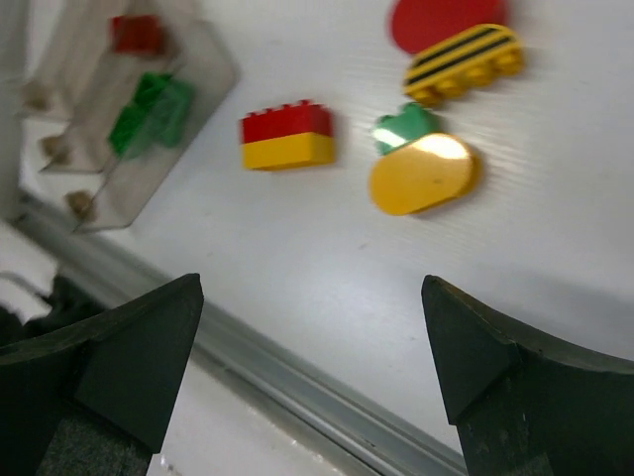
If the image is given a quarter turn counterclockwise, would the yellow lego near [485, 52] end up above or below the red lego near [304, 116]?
above
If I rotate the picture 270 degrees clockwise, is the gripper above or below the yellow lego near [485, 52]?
below
